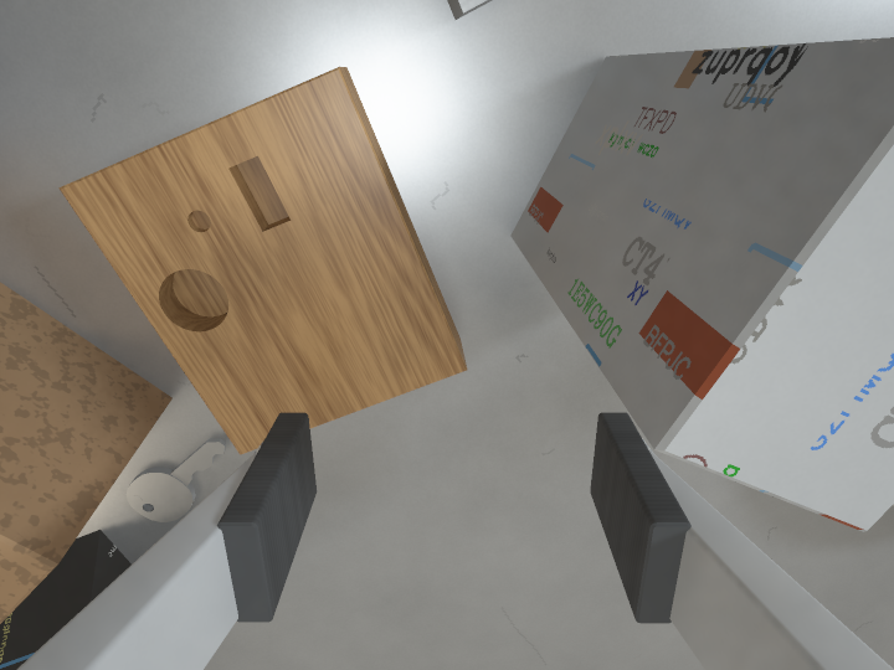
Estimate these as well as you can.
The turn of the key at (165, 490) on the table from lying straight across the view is 41°.
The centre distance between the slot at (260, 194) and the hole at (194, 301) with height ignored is 3.6 cm.
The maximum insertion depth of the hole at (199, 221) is 0.3 cm.
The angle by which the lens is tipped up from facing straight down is 25°.
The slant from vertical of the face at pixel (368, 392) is 90°.
